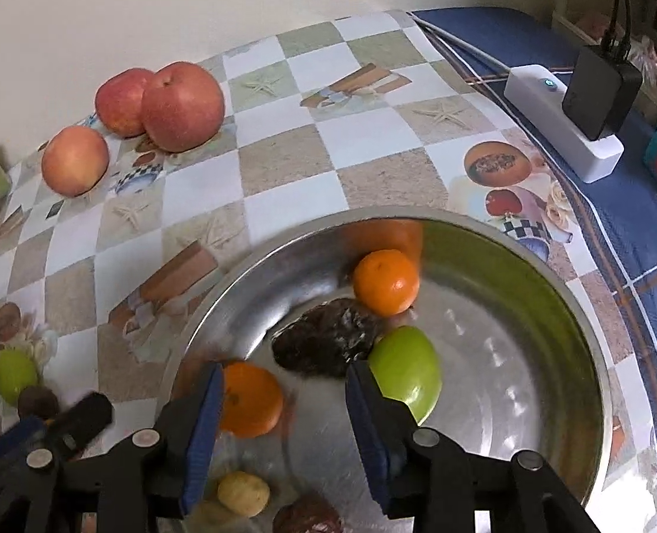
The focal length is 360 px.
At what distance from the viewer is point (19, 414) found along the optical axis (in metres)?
0.169

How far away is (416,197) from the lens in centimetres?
22.7

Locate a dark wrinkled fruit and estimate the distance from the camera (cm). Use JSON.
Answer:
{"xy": [326, 337], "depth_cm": 17.1}

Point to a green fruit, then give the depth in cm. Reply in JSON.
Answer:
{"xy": [407, 366], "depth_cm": 15.6}

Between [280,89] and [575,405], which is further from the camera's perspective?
[280,89]

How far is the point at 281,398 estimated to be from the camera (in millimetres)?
172

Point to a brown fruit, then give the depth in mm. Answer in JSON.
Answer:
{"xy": [312, 531], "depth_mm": 131}

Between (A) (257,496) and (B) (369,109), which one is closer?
(A) (257,496)

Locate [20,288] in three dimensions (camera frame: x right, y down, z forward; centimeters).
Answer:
(-29.2, 1.9, 25.3)

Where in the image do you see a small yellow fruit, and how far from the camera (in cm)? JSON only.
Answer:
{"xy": [244, 493], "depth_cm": 15.0}

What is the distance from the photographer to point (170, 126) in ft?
0.851

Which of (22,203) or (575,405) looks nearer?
(575,405)

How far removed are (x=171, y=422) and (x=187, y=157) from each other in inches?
10.33

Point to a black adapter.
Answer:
[599,95]

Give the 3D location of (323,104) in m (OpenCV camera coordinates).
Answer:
(-0.001, -0.142, 0.297)

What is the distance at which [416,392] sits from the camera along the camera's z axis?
15.2 centimetres

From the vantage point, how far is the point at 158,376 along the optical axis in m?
0.204

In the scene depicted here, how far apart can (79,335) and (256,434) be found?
0.550ft

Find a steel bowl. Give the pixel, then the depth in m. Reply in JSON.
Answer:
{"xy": [572, 321], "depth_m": 0.156}

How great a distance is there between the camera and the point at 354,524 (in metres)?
0.153

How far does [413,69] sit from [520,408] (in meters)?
0.298

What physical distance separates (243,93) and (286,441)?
31.2 centimetres

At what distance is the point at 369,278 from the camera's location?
187 millimetres
